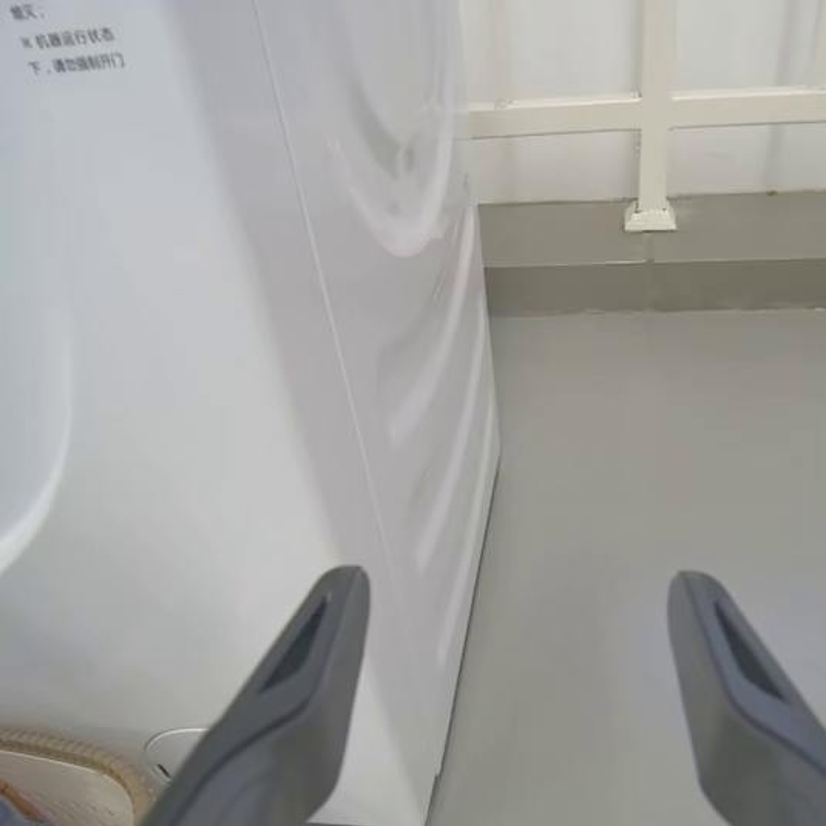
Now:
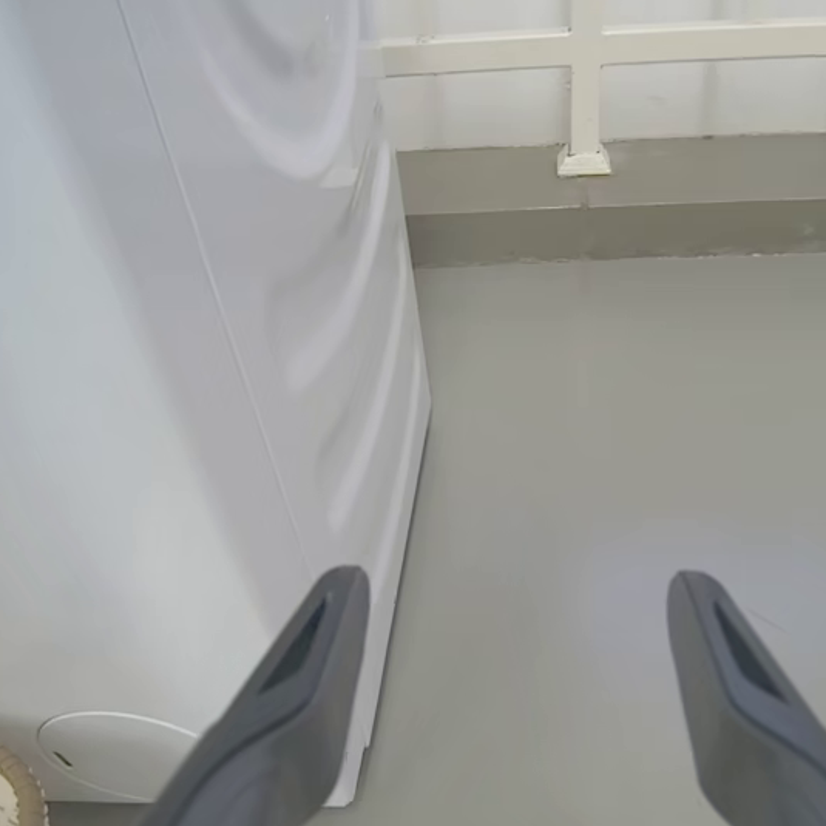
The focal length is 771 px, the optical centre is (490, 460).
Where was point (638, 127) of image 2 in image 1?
[702, 183]
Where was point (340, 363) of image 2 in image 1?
[429, 414]
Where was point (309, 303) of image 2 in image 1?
[407, 362]
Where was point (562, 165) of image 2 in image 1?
[629, 221]
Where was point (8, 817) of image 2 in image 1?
[128, 825]
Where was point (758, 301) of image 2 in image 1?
[821, 355]
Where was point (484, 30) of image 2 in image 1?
[557, 94]
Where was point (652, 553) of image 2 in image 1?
hidden
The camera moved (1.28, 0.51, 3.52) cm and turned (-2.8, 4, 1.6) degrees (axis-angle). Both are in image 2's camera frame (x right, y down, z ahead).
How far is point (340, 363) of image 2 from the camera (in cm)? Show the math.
Same point in image 1: (429, 414)
Lens distortion: small
With the camera's turn undone = (429, 414) rotated by (2.8, -4, -1.6) degrees = (372, 378)
Shift in x = 372 - 340 = 32 px
Pixels from centre = 372 - 490 = -118 px
Depth = (focal length * move right - pixels from centre * move ahead) / shift = (771 * 1.28 - (-118) * 3.52) / 32 = (986.88 - (-415.36)) / 32 = 1402.24 / 32 = 43.8 cm
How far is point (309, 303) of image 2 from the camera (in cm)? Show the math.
Same point in image 1: (407, 362)
Lens distortion: small
With the camera's turn undone = (407, 362) rotated by (2.8, -4, -1.6) degrees = (348, 325)
Shift in x = 348 - 309 = 39 px
Pixels from centre = 348 - 490 = -142 px
Depth = (focal length * move right - pixels from centre * move ahead) / shift = (771 * 1.28 - (-142) * 3.52) / 39 = (986.88 - (-499.84)) / 39 = 1486.72 / 39 = 38.1 cm
